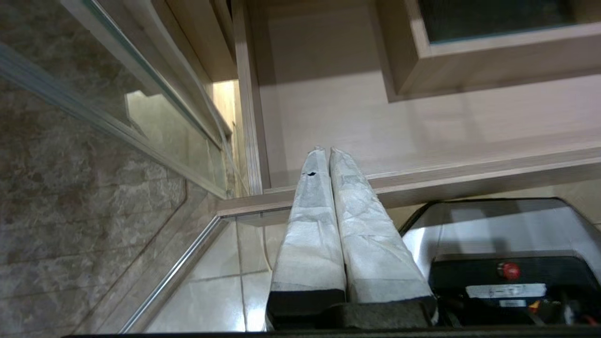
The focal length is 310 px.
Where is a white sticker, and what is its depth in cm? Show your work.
Position in the image: (508, 290)
Opposite edges: (467, 292), (545, 289)
Apparent size = √((545 - 467)² + (292 - 289)²) = 78 px
Actual size ≈ 12.4 cm
Distance from the camera = focal length × actual size / apparent size = 310 × 12.4 / 78 = 49.3 cm
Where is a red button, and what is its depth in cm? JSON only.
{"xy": [508, 269], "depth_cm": 47.3}
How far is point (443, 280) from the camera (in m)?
0.474
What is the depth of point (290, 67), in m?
0.545
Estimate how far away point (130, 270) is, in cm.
67.8
